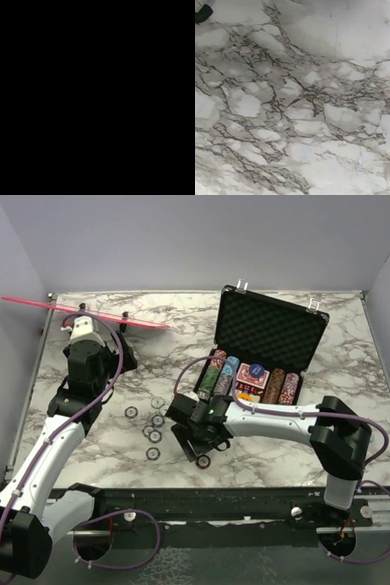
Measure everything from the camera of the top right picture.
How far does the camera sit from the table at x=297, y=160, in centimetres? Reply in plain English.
From the viewpoint of this photo, the table at x=297, y=160 is 36.2 cm away.
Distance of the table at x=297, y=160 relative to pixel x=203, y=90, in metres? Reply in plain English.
Taking depth into account, pixel x=203, y=90 and the table at x=297, y=160 are 0.105 m apart.
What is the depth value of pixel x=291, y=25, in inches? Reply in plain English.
The distance from the camera to pixel x=291, y=25 is 15.8 in.
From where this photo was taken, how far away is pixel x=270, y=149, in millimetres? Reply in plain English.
The range from the camera to pixel x=270, y=149 is 360 mm.
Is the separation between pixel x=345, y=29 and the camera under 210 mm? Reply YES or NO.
NO
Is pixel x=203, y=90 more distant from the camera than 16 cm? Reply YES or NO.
YES
